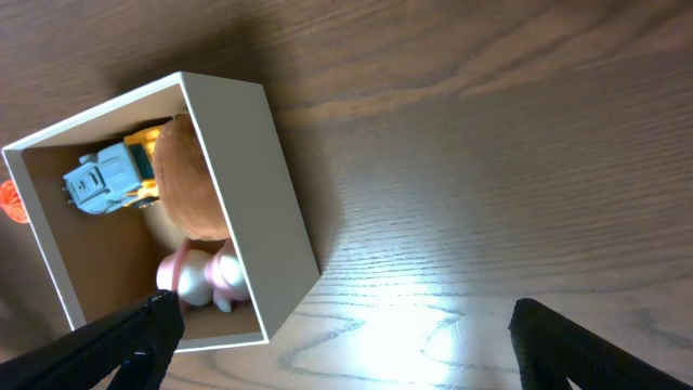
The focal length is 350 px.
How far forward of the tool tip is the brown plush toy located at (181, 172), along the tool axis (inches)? 6.4 in
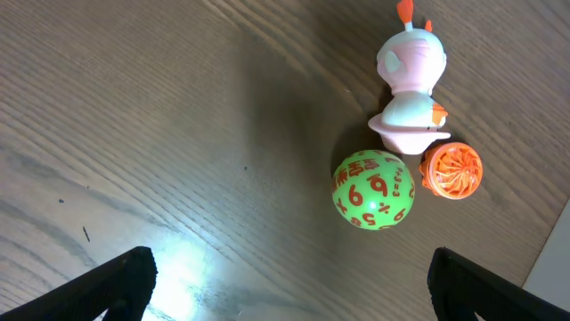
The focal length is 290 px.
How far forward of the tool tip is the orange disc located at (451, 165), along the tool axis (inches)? 6.4 in
